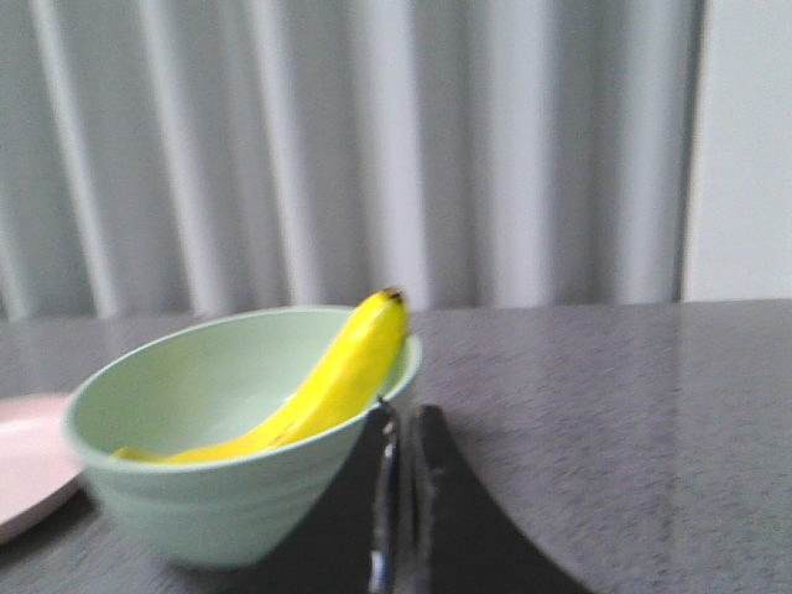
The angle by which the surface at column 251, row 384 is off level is 68 degrees.
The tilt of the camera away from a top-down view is 72 degrees.
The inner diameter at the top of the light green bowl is 18.7 centimeters.
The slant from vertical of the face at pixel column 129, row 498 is 9 degrees.
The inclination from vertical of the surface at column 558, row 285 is 0 degrees.
